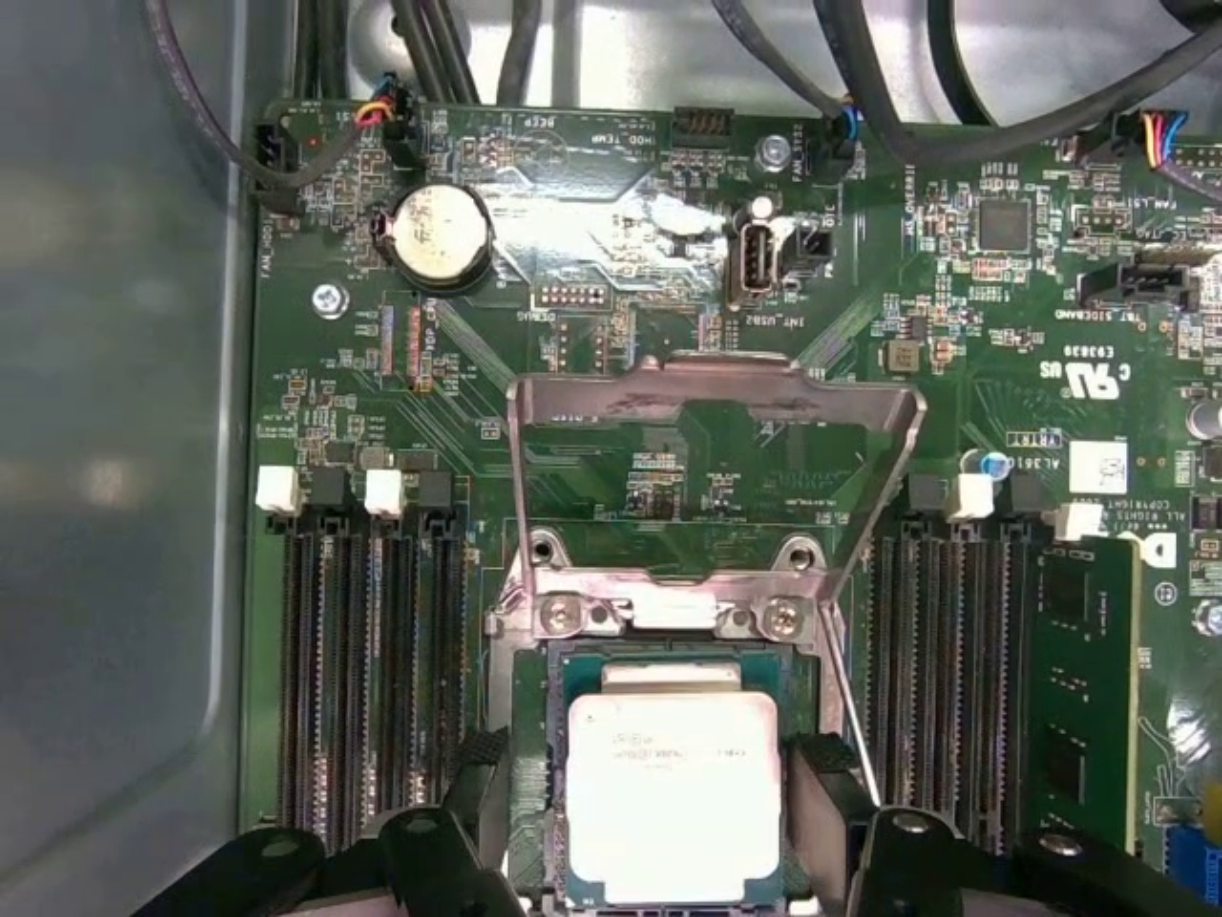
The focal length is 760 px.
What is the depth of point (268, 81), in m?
0.167
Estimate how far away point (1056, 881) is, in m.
0.087
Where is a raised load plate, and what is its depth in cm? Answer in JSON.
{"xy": [703, 388], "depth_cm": 16.5}
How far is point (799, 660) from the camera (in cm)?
16.3
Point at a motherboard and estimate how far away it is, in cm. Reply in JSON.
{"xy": [631, 230], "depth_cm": 16.5}
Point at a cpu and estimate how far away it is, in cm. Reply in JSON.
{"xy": [673, 799], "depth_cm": 14.6}
